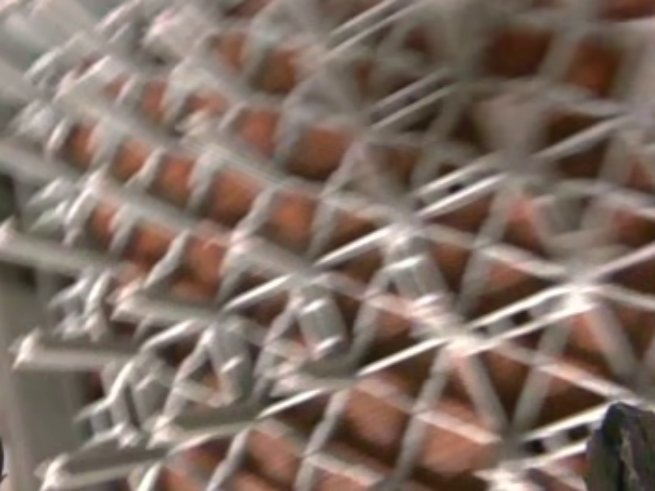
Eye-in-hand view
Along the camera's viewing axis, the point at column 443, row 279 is 278 millimeters out.
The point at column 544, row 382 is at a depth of 257 millimeters.
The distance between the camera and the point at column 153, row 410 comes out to 305 millimeters.
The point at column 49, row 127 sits 368 millimeters from the camera.
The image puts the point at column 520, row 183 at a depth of 271 millimeters.
